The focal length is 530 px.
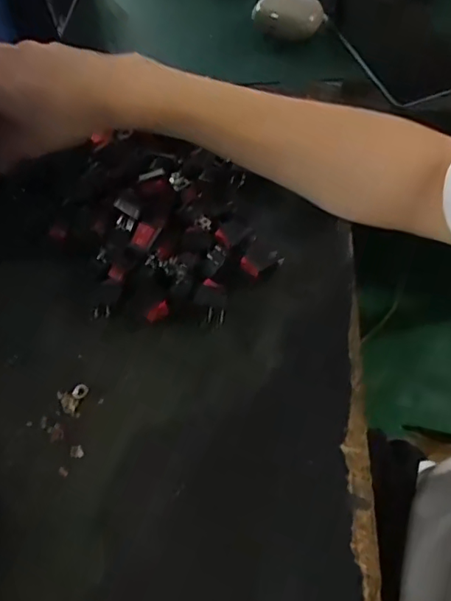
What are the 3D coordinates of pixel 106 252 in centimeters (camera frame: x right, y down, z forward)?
(-7.4, -3.0, 33.3)

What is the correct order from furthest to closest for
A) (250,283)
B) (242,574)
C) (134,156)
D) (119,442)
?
1. (134,156)
2. (250,283)
3. (119,442)
4. (242,574)

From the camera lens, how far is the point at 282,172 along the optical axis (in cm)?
33.9

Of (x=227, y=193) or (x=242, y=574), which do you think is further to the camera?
(x=227, y=193)

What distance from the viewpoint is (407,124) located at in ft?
1.095

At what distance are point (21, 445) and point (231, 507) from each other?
4.67 inches

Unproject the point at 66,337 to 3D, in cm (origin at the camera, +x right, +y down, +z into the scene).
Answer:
(-9.6, 2.2, 32.5)

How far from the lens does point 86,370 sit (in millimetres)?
312

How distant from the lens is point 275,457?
27.8 centimetres

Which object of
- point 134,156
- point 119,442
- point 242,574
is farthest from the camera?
point 134,156

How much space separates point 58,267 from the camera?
13.54 inches

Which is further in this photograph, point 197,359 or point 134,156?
point 134,156

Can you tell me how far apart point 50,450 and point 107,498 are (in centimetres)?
4.3

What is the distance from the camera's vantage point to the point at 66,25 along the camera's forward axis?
48.1 centimetres

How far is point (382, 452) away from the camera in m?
0.418

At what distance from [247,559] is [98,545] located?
73 millimetres

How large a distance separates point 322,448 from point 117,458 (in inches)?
4.24

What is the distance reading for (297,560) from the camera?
0.262 meters

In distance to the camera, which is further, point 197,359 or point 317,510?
point 197,359

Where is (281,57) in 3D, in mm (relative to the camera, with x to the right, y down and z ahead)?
(50, -220, 476)

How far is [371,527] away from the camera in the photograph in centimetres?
25.6

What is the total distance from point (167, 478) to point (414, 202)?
0.225m

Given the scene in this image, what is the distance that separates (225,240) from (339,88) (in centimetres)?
16.6
